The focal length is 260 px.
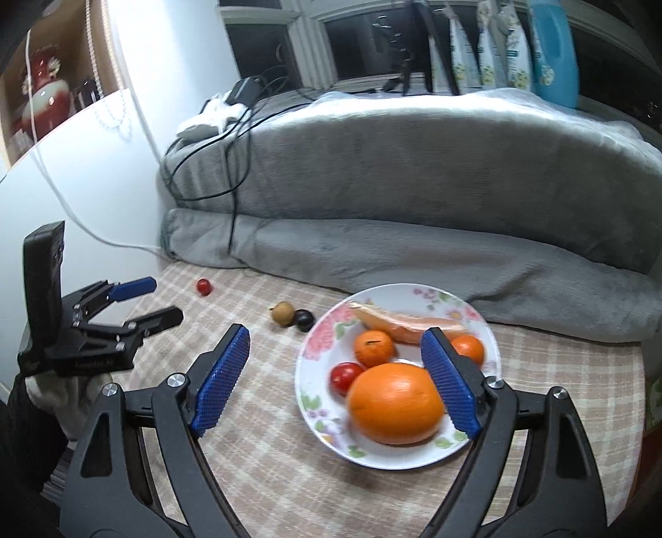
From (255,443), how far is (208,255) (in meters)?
0.325

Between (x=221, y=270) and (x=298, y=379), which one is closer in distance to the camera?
(x=298, y=379)

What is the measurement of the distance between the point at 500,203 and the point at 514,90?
0.466 feet

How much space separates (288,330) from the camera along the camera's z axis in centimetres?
29.1

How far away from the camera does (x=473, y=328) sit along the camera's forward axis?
206mm

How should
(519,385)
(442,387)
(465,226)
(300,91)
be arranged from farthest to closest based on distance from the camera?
(300,91), (465,226), (519,385), (442,387)

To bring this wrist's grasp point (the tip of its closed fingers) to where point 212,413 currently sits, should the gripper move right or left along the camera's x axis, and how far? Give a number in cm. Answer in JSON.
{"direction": "left", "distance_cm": 4.2}

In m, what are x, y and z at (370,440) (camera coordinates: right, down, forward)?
(0.029, 0.140, 0.163)

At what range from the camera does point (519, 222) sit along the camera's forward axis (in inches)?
8.05

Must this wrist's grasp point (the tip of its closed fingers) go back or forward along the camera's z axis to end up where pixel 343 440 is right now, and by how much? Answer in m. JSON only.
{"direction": "forward", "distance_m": 0.033}

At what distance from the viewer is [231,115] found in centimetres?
36.1

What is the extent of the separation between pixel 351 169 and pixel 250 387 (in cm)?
26.0

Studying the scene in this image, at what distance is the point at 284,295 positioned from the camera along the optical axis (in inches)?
13.23

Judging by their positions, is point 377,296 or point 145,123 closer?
point 377,296

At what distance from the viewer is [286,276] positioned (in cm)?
35.3

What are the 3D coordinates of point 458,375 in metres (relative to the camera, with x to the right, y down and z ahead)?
(0.044, 0.040, 0.076)

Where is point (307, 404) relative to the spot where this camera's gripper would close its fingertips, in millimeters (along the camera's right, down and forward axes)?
(-23, 83, 60)

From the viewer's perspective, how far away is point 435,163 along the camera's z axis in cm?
21.3

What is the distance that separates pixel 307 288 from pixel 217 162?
0.237m

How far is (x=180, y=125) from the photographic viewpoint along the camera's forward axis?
0.382 meters

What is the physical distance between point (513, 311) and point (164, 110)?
698 millimetres

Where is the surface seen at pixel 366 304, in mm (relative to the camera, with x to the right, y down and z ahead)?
(31, 40, 237)

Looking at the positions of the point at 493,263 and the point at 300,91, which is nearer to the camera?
the point at 493,263

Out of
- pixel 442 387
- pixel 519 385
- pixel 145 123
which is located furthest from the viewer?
pixel 145 123

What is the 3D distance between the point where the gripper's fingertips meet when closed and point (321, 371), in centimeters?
11.3

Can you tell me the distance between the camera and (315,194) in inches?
12.07

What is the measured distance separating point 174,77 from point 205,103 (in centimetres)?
17.2
